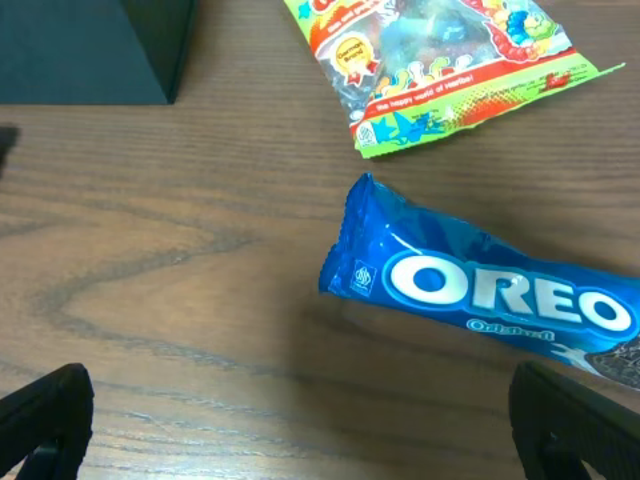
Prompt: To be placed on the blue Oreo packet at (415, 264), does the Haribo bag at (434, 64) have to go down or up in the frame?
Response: Down

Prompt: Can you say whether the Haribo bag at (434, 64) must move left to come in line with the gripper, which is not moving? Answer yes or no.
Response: Yes

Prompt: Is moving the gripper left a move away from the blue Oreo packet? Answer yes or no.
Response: Yes

